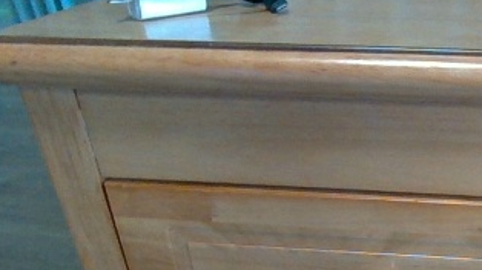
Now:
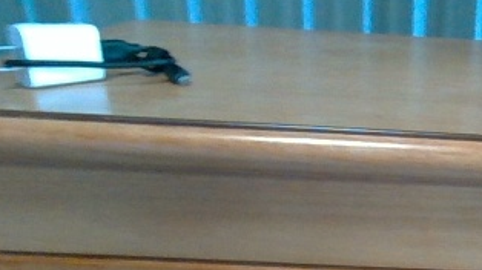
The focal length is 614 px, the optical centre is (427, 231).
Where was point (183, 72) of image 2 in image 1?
[281, 1]
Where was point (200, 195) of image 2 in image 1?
[299, 122]
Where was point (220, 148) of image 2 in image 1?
[319, 72]
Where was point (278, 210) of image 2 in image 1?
[376, 137]
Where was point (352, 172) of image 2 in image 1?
[451, 96]
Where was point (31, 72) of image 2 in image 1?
[140, 4]
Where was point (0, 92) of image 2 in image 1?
[113, 25]
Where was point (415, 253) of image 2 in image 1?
out of view
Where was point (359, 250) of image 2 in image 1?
[457, 179]
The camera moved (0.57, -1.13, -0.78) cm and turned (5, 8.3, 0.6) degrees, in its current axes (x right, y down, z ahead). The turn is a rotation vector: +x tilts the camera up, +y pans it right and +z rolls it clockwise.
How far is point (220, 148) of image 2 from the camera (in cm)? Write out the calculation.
Match in image 1: (319, 72)
Lens distortion: small
Corrected for the turn = (319, 72) rotated by (-5, -8.3, -0.6) degrees = (226, 125)
Shift in y = 125 − 148 = -23 px
Pixels from centre = 125 − 231 = -106 px
Depth = (focal length × move down − pixels from centre × move ahead) ÷ shift = (614 × (-1.13) − (-106) × (-0.78)) ÷ (-23) = (-693.82 − 82.68) ÷ (-23) = -776.5 ÷ (-23) = 33.8 cm
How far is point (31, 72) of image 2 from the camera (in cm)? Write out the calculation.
Match in image 1: (140, 4)
Lens distortion: too large to triangulate
Depth by eye ≈ 36.5 cm
